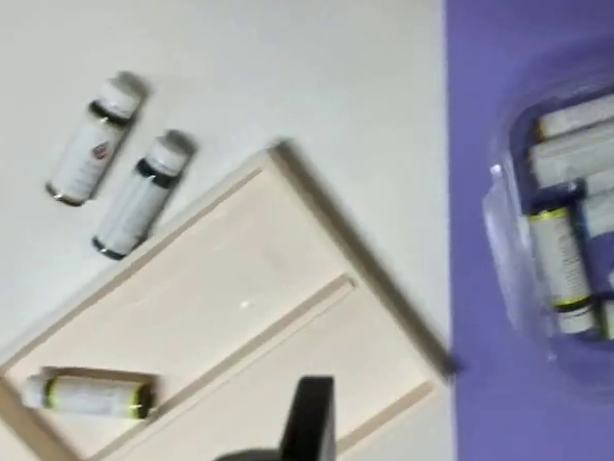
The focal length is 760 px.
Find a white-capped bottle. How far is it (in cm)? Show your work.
Position in the image: (150, 186)
Edge pixels: (108, 256), (178, 135)
Apparent size = √((178 - 108)² + (256 - 135)²) = 140 px
Actual size ≈ 8.4 cm
Depth = focal length × actual size / apparent size = 760 × 8.4 / 140 = 45.6 cm
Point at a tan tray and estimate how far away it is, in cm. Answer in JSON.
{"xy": [251, 304], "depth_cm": 48.6}
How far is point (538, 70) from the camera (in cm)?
43.5
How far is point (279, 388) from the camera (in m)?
0.499
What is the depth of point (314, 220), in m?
0.457
